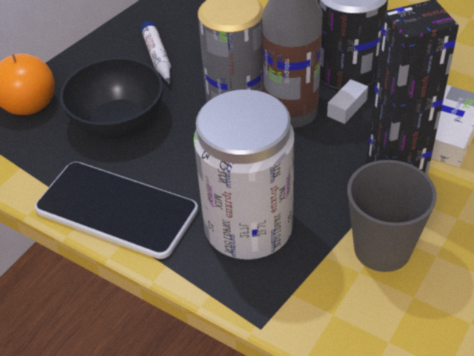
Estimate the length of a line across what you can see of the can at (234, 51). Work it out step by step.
Real size ~ 6.2 cm
Edge pixels: (201, 51), (262, 51)
Size in pixels = 262 - 201 = 61 px
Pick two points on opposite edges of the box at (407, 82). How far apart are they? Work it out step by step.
Real size ~ 5.9 cm
Edge pixels: (376, 77), (445, 90)
Size in pixels = sqrt((445 - 376)**2 + (90 - 77)**2) = 70 px
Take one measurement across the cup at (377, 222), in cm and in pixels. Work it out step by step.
Real size ~ 9.6 cm
Edge pixels: (360, 260), (406, 163)
Size in pixels = sqrt((406 - 360)**2 + (260 - 163)**2) = 107 px
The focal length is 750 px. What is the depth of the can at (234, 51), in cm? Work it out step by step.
Distance from the camera = focal length * real size / size in pixels = 750 * 6.2 / 61 = 76.2 cm
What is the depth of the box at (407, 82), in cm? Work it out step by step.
Distance from the camera = focal length * real size / size in pixels = 750 * 5.9 / 70 = 63.2 cm
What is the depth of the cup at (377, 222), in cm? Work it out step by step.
Distance from the camera = focal length * real size / size in pixels = 750 * 9.6 / 107 = 67.3 cm
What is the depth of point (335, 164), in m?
0.761
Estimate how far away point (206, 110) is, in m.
0.616
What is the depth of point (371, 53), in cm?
80.3
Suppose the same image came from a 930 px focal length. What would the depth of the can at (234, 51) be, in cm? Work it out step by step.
Distance from the camera = focal length * real size / size in pixels = 930 * 6.2 / 61 = 94.5 cm
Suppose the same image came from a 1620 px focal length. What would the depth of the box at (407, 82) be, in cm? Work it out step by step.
Distance from the camera = focal length * real size / size in pixels = 1620 * 5.9 / 70 = 136.5 cm
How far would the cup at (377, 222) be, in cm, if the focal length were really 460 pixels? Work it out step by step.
Distance from the camera = focal length * real size / size in pixels = 460 * 9.6 / 107 = 41.3 cm
